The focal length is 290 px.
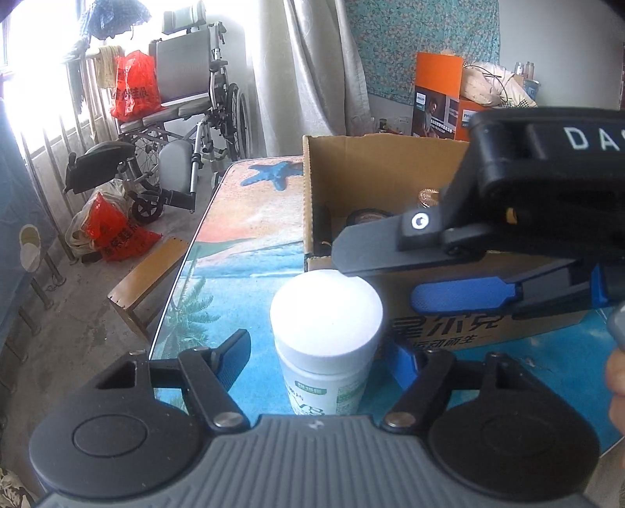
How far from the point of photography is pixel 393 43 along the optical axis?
148.1 centimetres

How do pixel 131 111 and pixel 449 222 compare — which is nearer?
pixel 449 222

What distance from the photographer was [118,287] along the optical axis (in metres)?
0.713

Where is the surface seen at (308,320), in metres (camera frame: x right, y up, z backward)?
(-0.003, -0.022, -0.119)

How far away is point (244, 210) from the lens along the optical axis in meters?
0.410

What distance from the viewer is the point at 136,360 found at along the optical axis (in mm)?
81

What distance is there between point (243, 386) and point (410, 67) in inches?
84.26

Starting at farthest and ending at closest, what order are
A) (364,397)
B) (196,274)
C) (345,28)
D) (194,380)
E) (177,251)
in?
(345,28), (177,251), (196,274), (364,397), (194,380)

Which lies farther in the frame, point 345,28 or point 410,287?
point 345,28

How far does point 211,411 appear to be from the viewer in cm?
6.2

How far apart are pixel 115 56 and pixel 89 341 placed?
1.816m

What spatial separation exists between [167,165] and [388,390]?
3.408 ft

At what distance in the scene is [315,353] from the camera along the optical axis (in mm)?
108

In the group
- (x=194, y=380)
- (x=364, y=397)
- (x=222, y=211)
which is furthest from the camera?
(x=222, y=211)

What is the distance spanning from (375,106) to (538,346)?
1.982 m

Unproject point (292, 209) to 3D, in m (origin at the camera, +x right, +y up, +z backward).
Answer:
(-0.032, 0.079, -0.406)

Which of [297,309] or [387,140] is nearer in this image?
[297,309]

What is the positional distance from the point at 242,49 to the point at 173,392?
1.846 m

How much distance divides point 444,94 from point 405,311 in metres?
1.477

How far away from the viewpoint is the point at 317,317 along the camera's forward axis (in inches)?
4.71

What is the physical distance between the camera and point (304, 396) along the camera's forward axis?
136 mm

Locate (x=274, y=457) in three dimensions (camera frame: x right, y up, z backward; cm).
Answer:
(-0.8, -3.8, -4.9)

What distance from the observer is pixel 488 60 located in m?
1.523
